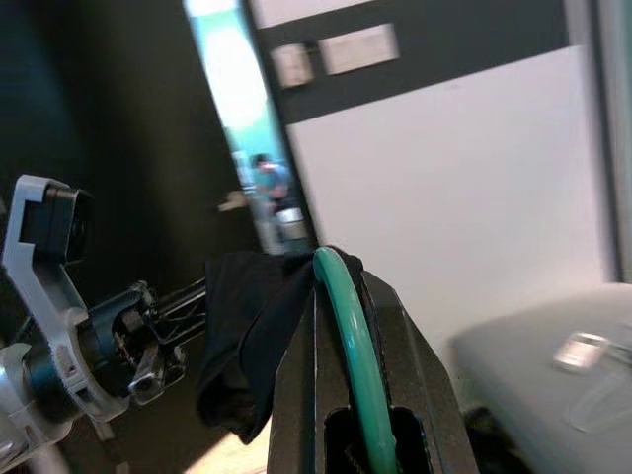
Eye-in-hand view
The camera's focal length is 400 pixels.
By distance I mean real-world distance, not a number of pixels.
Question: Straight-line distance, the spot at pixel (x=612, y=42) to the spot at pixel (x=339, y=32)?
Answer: 60.8 cm

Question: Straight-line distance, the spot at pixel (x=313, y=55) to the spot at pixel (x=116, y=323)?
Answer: 78.3 cm

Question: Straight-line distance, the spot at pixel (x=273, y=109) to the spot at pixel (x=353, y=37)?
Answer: 22.9 cm

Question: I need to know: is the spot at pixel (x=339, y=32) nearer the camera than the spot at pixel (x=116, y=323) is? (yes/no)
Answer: no

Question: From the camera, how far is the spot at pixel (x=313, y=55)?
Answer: 85.4 cm

